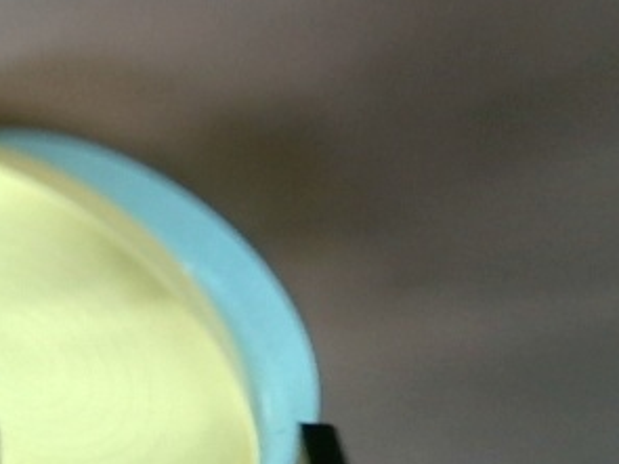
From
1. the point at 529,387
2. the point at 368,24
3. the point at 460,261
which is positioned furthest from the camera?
the point at 529,387

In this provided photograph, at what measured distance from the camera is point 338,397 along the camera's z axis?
0.916 ft

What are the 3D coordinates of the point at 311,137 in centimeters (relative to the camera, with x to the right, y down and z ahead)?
(0.0, -2.6, 22.4)

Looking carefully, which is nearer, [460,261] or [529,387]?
[460,261]

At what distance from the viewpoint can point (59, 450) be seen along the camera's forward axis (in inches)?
11.73

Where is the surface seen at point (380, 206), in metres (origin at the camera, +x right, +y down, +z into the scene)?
(0.019, -0.007, 0.233)

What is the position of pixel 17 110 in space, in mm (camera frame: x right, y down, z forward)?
(-90, -37, 239)

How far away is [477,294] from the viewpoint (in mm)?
243

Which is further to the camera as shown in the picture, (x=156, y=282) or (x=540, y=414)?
(x=540, y=414)

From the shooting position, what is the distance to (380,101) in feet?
0.702

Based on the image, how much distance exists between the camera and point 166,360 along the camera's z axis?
26.0 cm

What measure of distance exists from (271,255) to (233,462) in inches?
2.94

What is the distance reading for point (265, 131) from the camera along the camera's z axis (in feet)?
0.742

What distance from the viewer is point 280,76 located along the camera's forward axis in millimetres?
215

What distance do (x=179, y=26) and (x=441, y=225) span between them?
91 mm

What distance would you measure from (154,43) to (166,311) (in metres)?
0.083

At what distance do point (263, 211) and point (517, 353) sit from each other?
0.086m

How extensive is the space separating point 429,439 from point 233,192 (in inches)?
4.28

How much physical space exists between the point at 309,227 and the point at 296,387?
0.175 ft

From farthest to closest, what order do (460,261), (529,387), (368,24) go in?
(529,387) > (460,261) > (368,24)

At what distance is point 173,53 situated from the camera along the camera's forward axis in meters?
0.218

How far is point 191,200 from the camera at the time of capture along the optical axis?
240mm

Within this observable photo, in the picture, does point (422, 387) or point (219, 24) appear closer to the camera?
point (219, 24)
